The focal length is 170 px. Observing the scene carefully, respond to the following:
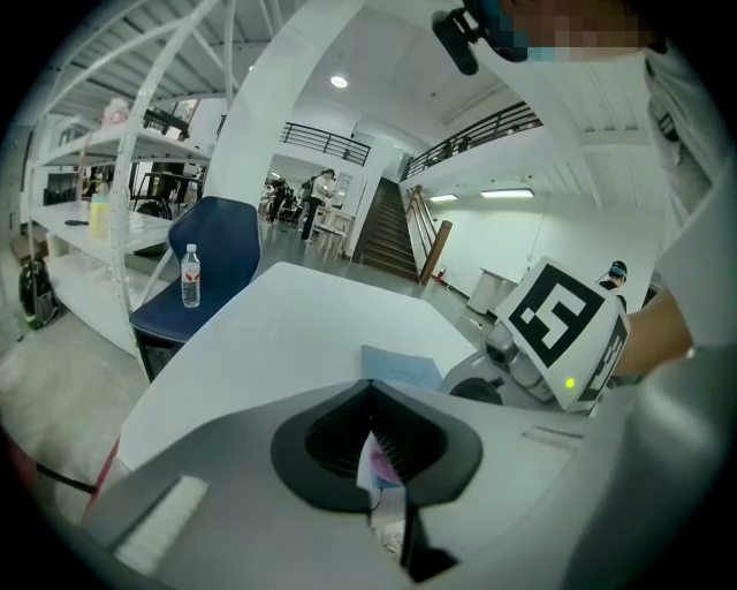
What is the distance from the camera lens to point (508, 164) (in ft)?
6.524

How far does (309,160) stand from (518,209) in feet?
17.987

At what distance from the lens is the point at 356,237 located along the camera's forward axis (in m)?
2.728

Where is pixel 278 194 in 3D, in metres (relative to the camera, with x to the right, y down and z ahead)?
(-2.349, -2.588, 3.808)

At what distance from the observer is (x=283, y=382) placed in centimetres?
18.1

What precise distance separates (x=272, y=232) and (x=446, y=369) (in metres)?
3.704

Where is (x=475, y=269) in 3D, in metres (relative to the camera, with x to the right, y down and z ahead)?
(2.182, -0.531, 3.262)

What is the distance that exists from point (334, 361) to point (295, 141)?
6.565m

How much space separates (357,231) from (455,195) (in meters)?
2.826

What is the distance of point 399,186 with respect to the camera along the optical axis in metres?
4.618

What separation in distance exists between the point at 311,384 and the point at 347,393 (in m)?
0.135

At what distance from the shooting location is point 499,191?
2477 millimetres

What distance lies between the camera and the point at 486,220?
3.113m

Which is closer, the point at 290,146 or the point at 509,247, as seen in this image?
the point at 509,247

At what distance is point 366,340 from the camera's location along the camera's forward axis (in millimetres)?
327

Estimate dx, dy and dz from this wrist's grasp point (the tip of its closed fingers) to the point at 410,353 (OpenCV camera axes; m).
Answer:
(0.074, 0.064, 0.223)

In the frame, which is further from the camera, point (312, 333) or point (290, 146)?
point (290, 146)

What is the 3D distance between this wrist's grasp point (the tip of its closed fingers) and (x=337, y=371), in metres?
0.142

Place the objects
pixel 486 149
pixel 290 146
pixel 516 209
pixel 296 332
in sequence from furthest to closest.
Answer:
pixel 290 146
pixel 516 209
pixel 486 149
pixel 296 332

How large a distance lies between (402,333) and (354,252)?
2504mm

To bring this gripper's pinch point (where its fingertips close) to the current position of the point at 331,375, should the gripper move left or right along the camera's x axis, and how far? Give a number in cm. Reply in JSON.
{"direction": "left", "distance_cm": 6.0}

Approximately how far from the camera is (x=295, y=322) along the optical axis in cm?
29.9

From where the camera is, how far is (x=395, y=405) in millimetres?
78

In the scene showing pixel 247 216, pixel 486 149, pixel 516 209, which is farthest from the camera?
pixel 516 209

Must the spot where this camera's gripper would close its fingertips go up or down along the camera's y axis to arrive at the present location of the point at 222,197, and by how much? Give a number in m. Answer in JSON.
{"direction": "up", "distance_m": 0.491}

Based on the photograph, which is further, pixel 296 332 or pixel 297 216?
pixel 297 216

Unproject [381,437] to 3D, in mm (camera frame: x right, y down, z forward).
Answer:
(7, 87, 89)
